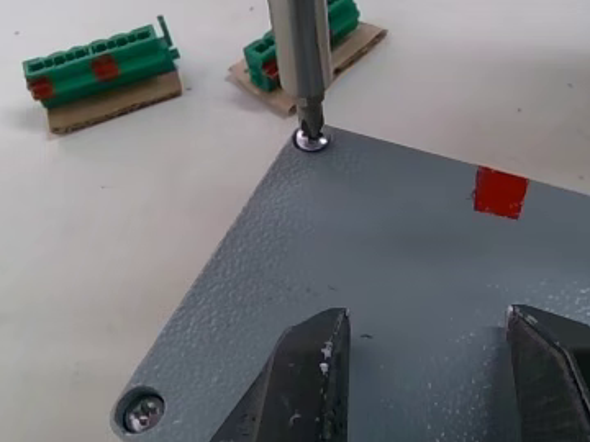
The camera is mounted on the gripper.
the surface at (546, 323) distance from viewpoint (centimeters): 8.6
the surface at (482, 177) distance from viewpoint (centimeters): 12.0
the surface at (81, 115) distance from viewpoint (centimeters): 22.5
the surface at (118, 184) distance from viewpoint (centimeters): 21.5
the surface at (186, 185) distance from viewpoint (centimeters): 21.0
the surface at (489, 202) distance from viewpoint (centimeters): 11.6
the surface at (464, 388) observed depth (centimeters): 9.6
